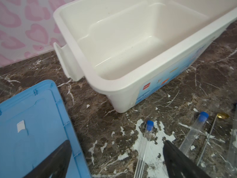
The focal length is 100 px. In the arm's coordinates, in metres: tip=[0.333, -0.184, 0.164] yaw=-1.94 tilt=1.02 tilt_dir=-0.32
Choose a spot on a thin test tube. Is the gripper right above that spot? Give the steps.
Thin test tube: at (146, 138)
Where the gripper would land: (121, 150)
Offset right in the picture ~ 0.059 m
Offset up in the picture ~ 0.021 m
Picture right, in the arm's axes = (cos(yaw), sin(yaw)) = (cos(-1.94), sin(-1.94)) = (-0.361, -0.933)
Picture up, in the arm's axes = (-sin(yaw), cos(yaw)) = (0.933, -0.361)
Move = offset right * picture right + offset up * picture up = 0.059 * (-0.361, -0.933) + 0.021 * (0.933, -0.361) = (-0.002, -0.063) m
Goal = tip + move = (0.333, -0.184) + (-0.002, -0.063) = (0.331, -0.247) m
Distance to move = sqrt((-0.002)**2 + (-0.063)**2) = 0.063 m
Lined up (within 0.02 m)? 0.063 >= 0.02, so no
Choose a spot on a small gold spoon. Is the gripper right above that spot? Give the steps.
Small gold spoon: at (222, 115)
Where the gripper would land: (121, 150)
Offset right in the picture ~ 0.242 m
Offset up in the picture ~ 0.062 m
Picture right, in the arm's axes = (cos(yaw), sin(yaw)) = (cos(-1.94), sin(-1.94)) = (-0.361, -0.933)
Picture up, in the arm's axes = (-sin(yaw), cos(yaw)) = (0.933, -0.361)
Move = offset right * picture right + offset up * picture up = 0.242 * (-0.361, -0.933) + 0.062 * (0.933, -0.361) = (-0.030, -0.248) m
Goal = tip + move = (0.333, -0.184) + (-0.030, -0.248) = (0.303, -0.432) m
Distance to move = sqrt((-0.030)**2 + (-0.248)**2) = 0.250 m
Lined up (within 0.02 m)? 0.250 >= 0.02, so no
